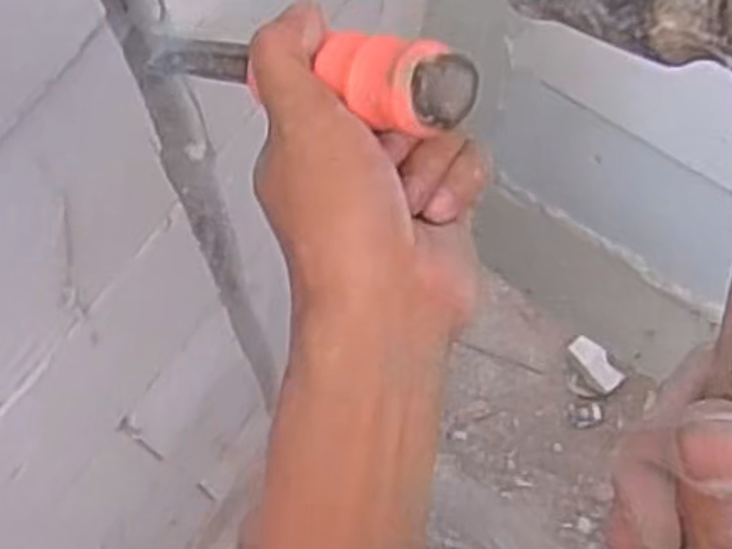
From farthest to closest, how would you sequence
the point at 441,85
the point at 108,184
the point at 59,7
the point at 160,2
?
the point at 108,184 > the point at 160,2 > the point at 59,7 > the point at 441,85

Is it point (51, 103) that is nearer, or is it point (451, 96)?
point (451, 96)

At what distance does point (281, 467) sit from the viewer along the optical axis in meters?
0.338

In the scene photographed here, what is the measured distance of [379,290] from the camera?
0.341m

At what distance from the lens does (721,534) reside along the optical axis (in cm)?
21.1

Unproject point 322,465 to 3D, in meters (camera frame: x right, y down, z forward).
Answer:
(-0.014, 0.062, 0.338)

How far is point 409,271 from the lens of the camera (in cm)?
34.9

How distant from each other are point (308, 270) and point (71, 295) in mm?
256

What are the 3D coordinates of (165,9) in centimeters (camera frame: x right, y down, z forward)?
(-9.0, -11.9, 46.2)

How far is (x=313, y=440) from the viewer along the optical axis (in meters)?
0.338

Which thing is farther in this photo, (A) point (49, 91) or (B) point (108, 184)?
(B) point (108, 184)

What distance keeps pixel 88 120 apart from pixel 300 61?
14.3 centimetres

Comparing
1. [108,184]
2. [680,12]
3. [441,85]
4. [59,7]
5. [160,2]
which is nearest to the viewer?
[680,12]

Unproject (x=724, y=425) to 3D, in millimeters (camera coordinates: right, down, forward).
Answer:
(70, 29, 205)

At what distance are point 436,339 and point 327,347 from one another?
0.039 metres

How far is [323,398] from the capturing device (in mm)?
339

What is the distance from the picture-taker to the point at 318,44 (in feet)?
1.210

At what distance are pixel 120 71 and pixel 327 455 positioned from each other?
0.212 meters

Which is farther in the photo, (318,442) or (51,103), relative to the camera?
(51,103)

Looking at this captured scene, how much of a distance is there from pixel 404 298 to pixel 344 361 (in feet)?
0.096

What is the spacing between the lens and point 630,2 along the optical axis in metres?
0.163

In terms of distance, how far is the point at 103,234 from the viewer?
55.0 centimetres

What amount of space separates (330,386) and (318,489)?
0.110 feet
